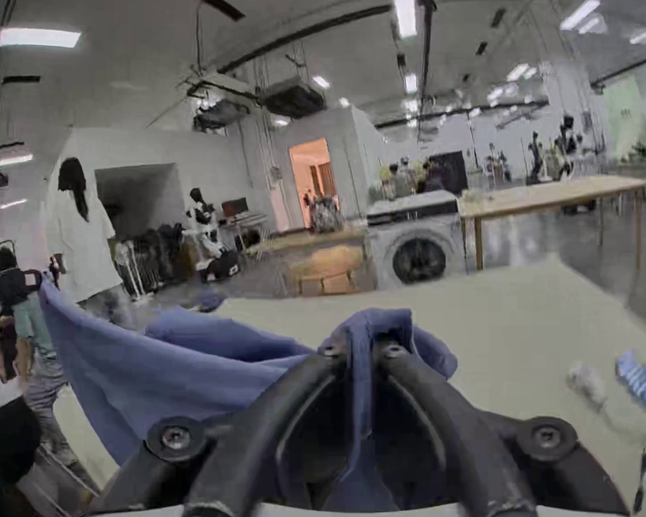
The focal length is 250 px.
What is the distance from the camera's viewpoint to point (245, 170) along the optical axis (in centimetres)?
644.7

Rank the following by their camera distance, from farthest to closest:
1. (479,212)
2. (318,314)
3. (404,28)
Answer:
(404,28)
(479,212)
(318,314)

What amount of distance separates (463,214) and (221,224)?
18.123ft

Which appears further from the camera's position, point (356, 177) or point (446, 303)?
point (356, 177)

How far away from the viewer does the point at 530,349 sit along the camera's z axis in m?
0.49

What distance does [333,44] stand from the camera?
5436 mm

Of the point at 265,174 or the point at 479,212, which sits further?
the point at 265,174

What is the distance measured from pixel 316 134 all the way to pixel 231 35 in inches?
138.86

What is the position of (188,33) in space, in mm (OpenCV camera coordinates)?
(-3299, -4770, 3619)

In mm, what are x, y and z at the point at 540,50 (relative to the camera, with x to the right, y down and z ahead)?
(5116, -4933, 2993)

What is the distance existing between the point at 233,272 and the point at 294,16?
5678 millimetres

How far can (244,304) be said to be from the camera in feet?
4.44

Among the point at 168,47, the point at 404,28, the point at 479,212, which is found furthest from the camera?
the point at 168,47

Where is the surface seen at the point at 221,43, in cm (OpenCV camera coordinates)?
(-280.2, -512.2, 444.3)

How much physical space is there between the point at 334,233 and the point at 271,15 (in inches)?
222.53

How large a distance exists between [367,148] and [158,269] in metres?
6.19

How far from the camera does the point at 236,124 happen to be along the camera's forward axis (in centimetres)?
609.2

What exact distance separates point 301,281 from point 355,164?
5.02 m

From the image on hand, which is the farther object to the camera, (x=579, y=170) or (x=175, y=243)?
(x=175, y=243)

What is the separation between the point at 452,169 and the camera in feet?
22.63

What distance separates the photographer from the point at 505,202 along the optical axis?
1373mm

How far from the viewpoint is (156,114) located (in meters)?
6.07

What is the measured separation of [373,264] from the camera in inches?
64.73
